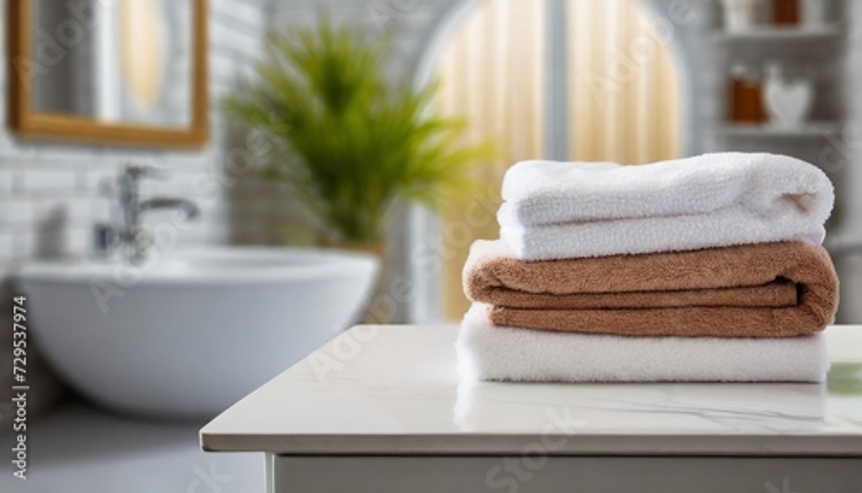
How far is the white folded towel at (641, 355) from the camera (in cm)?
81.5
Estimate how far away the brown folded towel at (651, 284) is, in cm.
81.1
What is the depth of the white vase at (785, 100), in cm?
376.6
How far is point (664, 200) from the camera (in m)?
0.81
